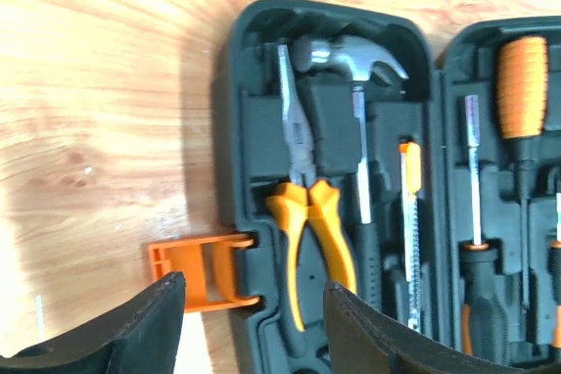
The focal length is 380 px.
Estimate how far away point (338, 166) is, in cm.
20.7
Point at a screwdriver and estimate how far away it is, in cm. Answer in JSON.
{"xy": [521, 85], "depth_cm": 24.9}
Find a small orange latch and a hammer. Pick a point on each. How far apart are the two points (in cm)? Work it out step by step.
Small orange latch: at (173, 255), depth ≈ 19.1 cm
Hammer: at (351, 56), depth ≈ 20.7 cm
Gap across the image ≈ 14.3 cm
Depth gap = 20.7 - 19.1 = 1.6 cm
Straight-line distance = √(gap across the image² + depth gap²) = √(14.3² + 1.6²) = 14.4 cm
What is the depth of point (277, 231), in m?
0.194
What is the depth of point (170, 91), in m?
0.188
